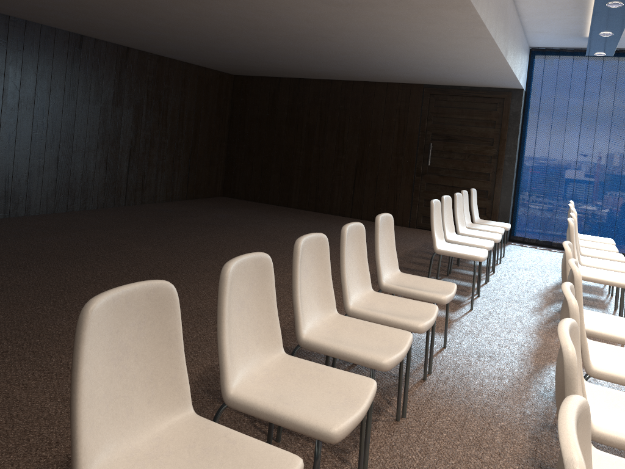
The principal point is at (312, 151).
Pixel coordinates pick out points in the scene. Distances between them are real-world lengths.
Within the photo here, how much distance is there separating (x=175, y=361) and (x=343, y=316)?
124 centimetres

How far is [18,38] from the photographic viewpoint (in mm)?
6547

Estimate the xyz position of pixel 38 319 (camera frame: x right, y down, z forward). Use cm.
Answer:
(-181, 110, 353)

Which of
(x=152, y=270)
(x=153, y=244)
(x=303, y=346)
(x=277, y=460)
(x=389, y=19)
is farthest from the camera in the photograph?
(x=153, y=244)

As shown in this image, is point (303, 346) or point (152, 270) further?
point (152, 270)

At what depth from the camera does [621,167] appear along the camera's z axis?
802 cm

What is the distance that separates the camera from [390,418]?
271cm

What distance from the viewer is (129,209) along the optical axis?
8.13 meters

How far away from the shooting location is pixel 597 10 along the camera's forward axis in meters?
5.37

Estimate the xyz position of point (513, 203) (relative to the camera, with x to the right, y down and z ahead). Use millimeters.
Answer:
(3280, 847, 8750)

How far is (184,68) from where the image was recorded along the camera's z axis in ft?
30.7

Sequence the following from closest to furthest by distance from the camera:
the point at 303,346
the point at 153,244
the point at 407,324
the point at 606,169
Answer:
1. the point at 303,346
2. the point at 407,324
3. the point at 153,244
4. the point at 606,169

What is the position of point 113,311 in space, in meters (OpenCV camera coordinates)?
(-0.55, 0.44, 1.49)

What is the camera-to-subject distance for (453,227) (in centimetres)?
583

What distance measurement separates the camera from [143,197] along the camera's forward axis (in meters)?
8.78

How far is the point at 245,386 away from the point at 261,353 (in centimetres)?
22

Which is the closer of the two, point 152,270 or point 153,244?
point 152,270

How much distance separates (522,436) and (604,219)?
640 cm

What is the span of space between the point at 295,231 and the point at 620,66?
5453 millimetres

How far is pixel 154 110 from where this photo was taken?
28.8 ft

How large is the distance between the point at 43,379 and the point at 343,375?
1.67 m

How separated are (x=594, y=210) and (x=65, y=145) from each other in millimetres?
7783

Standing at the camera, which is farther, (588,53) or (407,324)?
(588,53)
